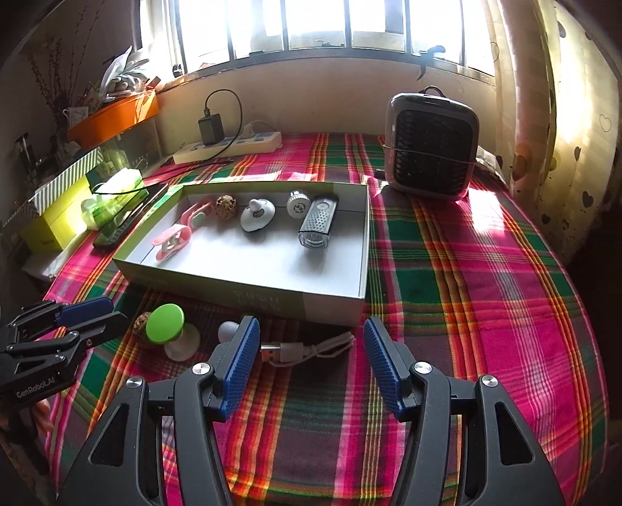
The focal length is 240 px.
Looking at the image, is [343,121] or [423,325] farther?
[343,121]

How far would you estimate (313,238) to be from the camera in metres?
0.21

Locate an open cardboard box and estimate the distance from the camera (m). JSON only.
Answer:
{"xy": [334, 308], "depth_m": 0.148}

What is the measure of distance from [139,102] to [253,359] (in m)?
0.62

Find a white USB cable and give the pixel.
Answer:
[307, 350]

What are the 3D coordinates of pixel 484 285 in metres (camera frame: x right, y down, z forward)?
(0.160, 0.022, 0.176)

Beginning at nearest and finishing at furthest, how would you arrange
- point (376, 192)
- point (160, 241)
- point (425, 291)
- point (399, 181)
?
1. point (425, 291)
2. point (160, 241)
3. point (399, 181)
4. point (376, 192)

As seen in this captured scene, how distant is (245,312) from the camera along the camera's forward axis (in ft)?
0.58

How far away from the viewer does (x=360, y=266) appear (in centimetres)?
20.1

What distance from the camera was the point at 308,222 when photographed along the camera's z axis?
21.5cm

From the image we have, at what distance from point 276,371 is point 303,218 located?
16.3 centimetres

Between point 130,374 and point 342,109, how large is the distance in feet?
1.94

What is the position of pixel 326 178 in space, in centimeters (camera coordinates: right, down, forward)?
(2.5, -11.9, 32.8)

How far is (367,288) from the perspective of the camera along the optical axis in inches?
7.36

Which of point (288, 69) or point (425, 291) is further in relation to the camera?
point (288, 69)

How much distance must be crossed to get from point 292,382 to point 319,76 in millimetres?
562

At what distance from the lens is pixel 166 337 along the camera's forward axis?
0.13 meters

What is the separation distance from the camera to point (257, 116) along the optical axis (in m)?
0.50

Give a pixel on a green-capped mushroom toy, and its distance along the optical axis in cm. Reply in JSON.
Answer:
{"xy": [165, 323], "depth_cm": 13.8}

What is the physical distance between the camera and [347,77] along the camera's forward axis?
0.41m
